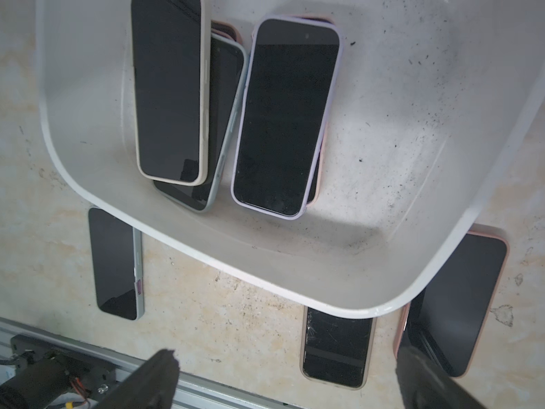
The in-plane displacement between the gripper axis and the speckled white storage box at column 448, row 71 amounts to 5 inches to the right and 4 inches up.
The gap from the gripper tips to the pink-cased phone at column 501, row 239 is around 9 inches.
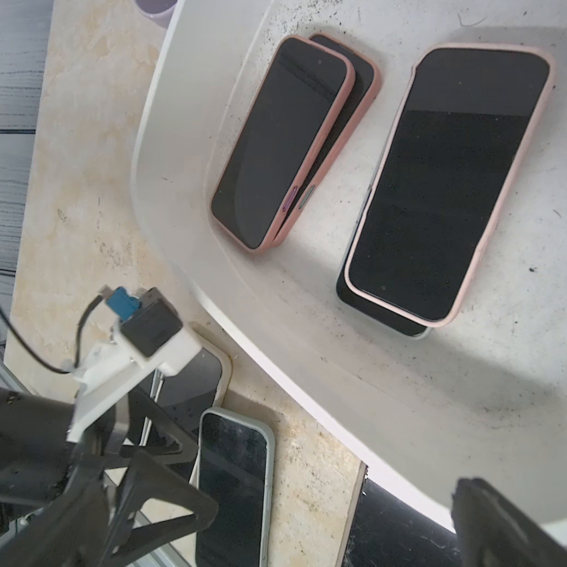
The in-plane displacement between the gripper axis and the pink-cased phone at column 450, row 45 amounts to 4 inches to the right and 4 inches up.
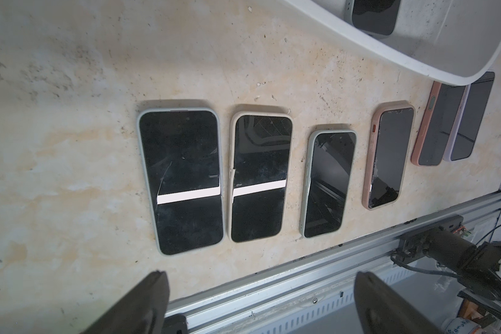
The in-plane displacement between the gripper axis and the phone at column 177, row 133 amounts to 3 inches to the left and 1 inch up.
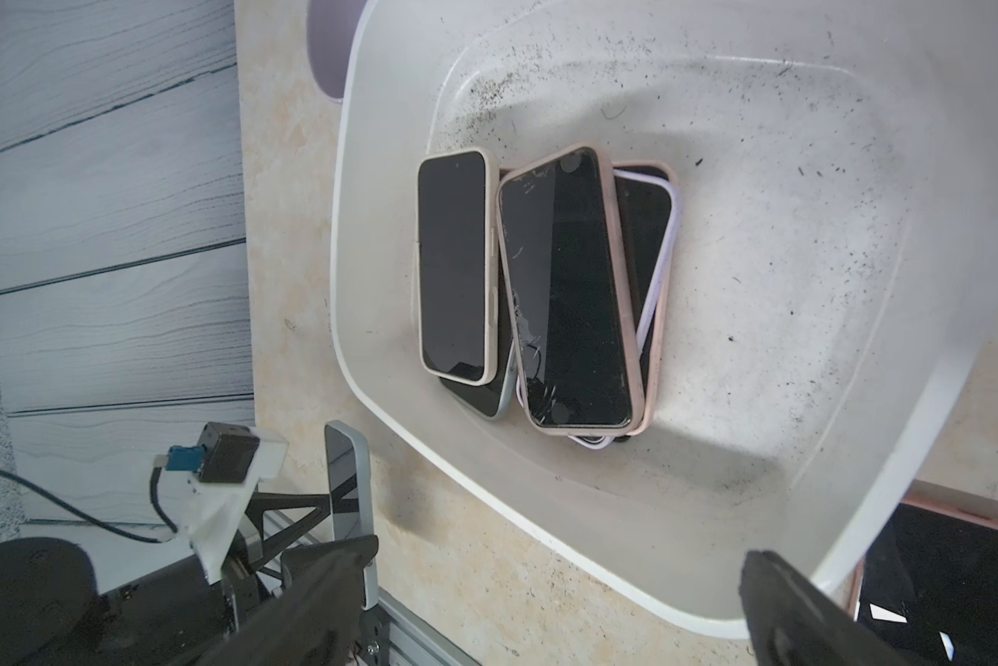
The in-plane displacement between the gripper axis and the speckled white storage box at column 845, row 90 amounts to 5 inches to the right and 4 inches up.
